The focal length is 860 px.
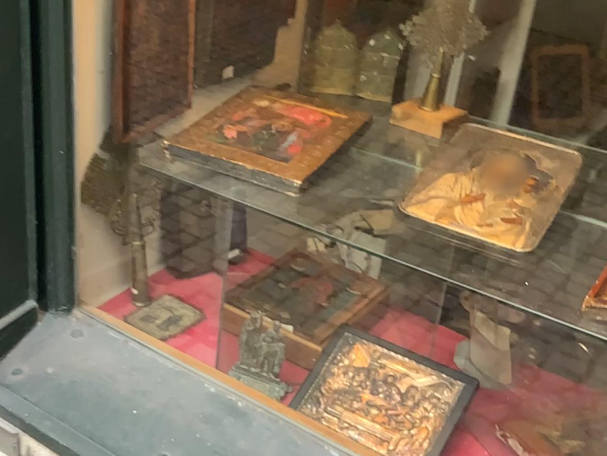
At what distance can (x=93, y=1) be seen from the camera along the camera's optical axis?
150 cm

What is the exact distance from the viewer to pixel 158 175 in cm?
181

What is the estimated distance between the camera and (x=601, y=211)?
44.0 inches

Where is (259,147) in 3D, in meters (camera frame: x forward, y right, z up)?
(1.52, -0.08, 0.14)

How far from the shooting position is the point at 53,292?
5.60 ft

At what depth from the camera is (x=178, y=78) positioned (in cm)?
175

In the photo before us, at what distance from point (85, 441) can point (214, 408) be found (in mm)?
232

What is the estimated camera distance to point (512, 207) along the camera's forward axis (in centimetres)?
139

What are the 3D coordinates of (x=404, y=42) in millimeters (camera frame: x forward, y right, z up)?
(1180, 136, 252)

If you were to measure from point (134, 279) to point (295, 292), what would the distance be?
0.35 m

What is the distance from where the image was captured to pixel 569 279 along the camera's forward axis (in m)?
1.26

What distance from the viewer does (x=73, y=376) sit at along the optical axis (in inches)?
62.7

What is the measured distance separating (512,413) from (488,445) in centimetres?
9

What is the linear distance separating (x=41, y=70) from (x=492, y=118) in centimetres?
79

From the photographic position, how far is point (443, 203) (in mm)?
1433

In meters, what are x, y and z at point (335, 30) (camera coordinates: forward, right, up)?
(1.23, 0.05, 0.28)

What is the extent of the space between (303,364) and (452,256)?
46 centimetres
